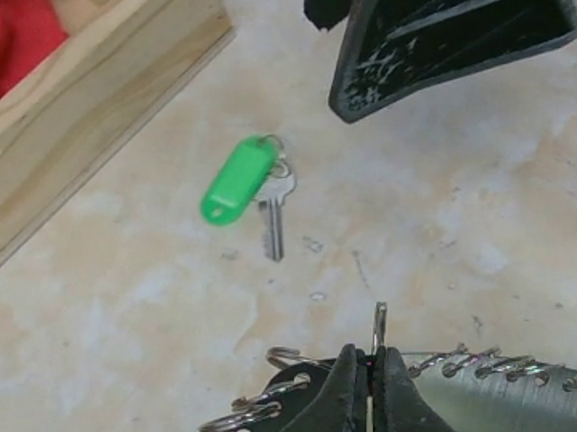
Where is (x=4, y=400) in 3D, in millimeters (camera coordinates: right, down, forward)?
(-124, 82, 284)

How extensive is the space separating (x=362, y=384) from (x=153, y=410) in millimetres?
171

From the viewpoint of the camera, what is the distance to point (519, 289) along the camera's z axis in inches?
9.77

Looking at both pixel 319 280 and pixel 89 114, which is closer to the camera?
pixel 319 280

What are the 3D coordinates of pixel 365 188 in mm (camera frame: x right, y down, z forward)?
(36, -12, 290)

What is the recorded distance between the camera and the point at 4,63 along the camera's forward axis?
0.336 metres

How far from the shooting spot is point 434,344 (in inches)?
9.72

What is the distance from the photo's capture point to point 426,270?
263 millimetres

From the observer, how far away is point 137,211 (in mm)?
316

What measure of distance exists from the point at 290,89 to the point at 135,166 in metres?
0.086

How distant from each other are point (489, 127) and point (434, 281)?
8.2 cm

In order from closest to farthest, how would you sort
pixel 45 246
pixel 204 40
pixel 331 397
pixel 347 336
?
pixel 331 397
pixel 347 336
pixel 45 246
pixel 204 40

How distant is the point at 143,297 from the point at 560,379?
188 mm

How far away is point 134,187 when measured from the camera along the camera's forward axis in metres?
0.324

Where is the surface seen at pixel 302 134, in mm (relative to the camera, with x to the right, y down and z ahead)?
(8, -39, 314)

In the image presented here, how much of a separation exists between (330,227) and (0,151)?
0.145 meters

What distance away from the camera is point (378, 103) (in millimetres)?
206

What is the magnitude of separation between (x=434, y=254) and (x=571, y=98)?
0.101 meters

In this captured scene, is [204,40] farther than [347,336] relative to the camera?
Yes

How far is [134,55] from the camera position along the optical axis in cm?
31.5

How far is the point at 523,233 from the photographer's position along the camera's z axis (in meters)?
0.260

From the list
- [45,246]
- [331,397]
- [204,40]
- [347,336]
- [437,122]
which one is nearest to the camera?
[331,397]

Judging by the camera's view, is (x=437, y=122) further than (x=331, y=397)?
Yes
